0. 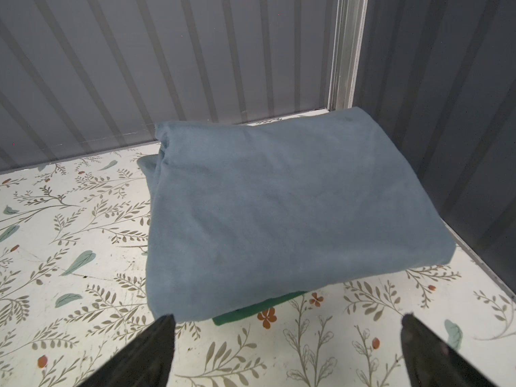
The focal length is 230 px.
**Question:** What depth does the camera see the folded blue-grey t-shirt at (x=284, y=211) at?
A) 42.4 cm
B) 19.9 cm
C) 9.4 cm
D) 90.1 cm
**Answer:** B

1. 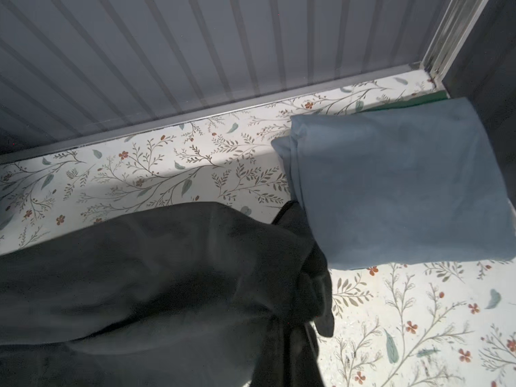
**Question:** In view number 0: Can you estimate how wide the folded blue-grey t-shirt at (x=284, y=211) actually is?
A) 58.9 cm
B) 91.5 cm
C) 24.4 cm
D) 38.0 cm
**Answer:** C

